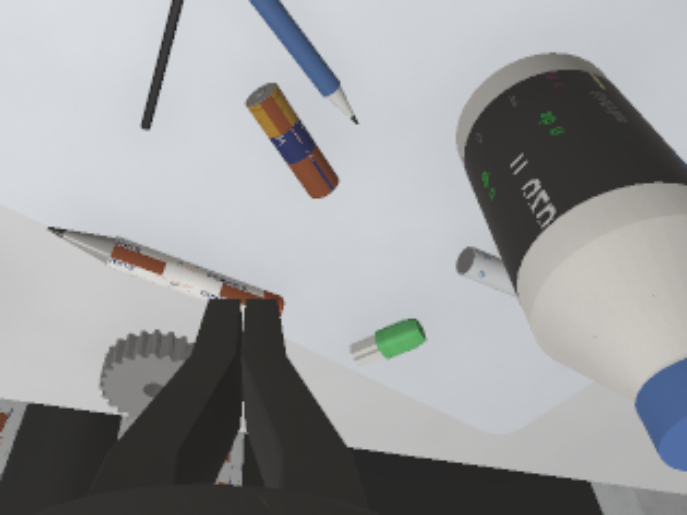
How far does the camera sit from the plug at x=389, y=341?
332 millimetres.
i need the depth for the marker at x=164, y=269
287 millimetres.
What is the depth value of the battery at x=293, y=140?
249 millimetres.
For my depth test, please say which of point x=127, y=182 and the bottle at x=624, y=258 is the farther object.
Point x=127, y=182.
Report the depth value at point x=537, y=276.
190 millimetres.
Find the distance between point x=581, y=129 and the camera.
209 millimetres.
